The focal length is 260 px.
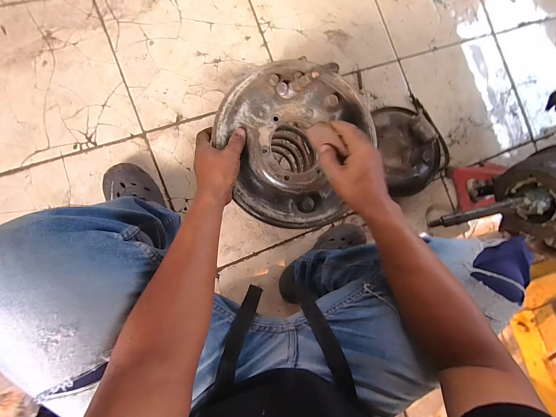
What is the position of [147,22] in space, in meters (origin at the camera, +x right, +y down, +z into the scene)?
(-0.350, -0.501, 0.697)

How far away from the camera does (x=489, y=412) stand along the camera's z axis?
228mm

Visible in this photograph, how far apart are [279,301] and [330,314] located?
34.8cm

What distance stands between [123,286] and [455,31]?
1184mm

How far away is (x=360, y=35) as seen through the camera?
80.4cm

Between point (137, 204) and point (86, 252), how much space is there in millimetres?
284

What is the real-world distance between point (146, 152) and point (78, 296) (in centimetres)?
53.4

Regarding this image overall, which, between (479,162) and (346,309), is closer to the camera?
(346,309)

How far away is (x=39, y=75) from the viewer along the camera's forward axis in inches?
25.26

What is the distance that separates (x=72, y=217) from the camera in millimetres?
277

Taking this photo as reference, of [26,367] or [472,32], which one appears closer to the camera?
[26,367]

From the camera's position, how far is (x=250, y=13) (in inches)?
29.32

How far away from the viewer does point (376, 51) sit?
0.814 metres

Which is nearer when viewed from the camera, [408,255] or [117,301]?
[117,301]

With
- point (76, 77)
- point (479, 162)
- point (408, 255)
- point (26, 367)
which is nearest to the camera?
point (26, 367)

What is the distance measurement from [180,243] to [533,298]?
885 millimetres

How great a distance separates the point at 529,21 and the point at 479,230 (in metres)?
0.781

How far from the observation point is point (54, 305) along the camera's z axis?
0.711 ft

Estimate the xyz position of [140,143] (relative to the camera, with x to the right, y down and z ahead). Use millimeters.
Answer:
(-361, -172, 682)

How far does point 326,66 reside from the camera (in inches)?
15.44

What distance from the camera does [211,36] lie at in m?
0.724

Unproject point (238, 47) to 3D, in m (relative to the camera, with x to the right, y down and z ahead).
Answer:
(-0.113, -0.458, 0.737)

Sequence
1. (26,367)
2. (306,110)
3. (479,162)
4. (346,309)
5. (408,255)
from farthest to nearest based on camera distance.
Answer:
(479,162) → (306,110) → (346,309) → (408,255) → (26,367)
